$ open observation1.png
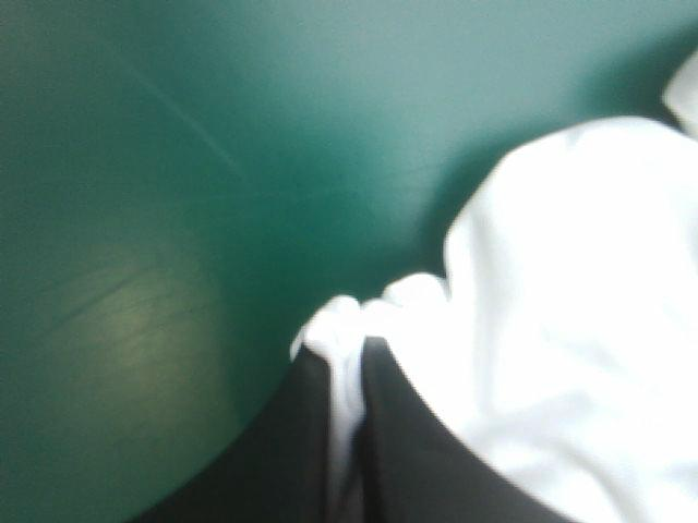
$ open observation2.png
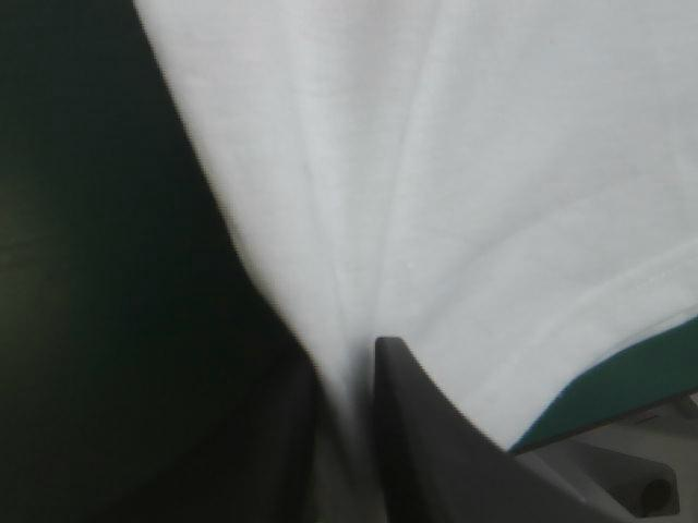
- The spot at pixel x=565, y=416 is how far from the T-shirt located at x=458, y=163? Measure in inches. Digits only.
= 3.7
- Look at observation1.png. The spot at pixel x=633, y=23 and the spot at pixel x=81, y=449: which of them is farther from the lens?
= spot at pixel x=81, y=449
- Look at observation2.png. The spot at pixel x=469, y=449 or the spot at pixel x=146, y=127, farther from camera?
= spot at pixel x=146, y=127
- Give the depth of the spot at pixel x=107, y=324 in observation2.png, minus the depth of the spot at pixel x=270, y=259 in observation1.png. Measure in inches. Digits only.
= -1.4
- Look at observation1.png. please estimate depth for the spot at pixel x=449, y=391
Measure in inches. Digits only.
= 5.9
